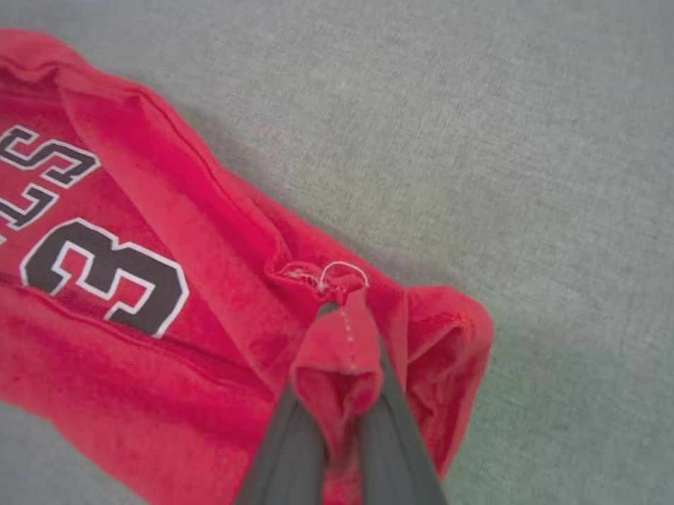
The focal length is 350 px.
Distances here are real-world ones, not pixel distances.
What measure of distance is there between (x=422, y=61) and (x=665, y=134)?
5.06 inches

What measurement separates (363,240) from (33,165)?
0.179m

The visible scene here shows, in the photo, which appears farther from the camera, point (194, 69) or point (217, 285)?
point (194, 69)

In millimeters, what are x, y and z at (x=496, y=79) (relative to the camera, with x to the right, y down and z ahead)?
(84, -91, 181)

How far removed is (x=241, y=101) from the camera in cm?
18.6

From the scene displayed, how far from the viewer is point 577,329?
14.7 cm

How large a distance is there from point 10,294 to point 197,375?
98 mm

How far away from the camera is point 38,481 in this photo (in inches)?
6.37

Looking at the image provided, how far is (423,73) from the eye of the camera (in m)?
0.184

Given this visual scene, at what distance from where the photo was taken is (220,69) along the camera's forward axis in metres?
0.193

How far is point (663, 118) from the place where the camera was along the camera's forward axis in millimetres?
170

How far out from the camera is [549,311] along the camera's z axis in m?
0.149

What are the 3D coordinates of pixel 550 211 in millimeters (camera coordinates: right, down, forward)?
(99, -19, 159)

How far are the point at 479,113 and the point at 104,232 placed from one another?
0.193m

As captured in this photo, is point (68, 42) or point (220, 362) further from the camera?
point (68, 42)

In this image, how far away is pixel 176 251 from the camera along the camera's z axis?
0.151 meters

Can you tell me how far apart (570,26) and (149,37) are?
248 millimetres

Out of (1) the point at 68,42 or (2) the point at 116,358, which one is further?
(1) the point at 68,42

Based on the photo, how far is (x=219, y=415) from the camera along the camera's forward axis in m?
0.138

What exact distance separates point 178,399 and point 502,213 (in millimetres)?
162

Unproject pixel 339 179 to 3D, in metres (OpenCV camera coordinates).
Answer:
(0.001, -0.036, 0.169)
